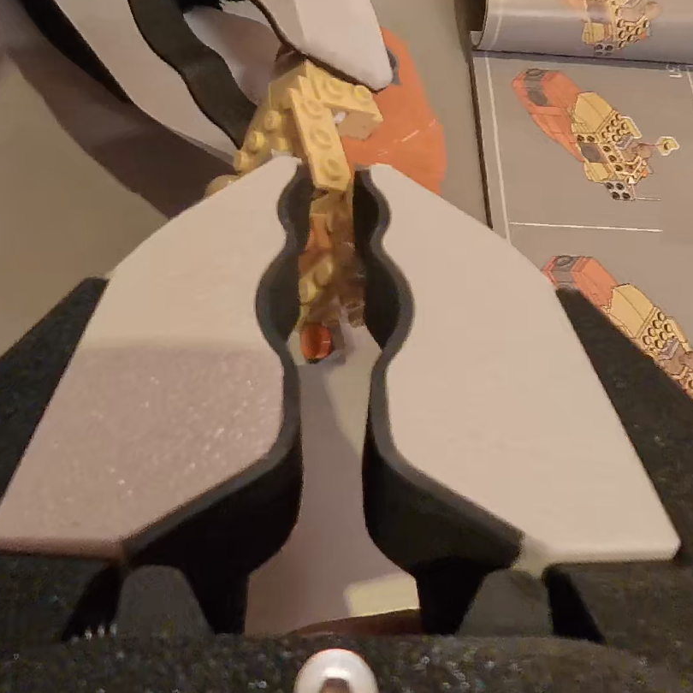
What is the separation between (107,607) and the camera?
0.219 feet

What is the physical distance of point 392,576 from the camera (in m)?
0.241

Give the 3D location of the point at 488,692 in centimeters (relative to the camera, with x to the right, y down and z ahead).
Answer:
(1.0, 2.4, 5.6)

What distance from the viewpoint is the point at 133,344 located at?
0.280ft

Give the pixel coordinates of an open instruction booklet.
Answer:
(660, 199)

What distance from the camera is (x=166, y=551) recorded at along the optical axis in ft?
0.225

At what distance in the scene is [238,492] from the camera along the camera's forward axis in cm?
7.1

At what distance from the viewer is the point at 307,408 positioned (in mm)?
252

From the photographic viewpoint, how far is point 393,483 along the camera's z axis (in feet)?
0.245

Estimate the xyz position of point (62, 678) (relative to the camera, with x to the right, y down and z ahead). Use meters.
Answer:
(-0.021, 0.023, 0.055)

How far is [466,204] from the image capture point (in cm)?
28.4
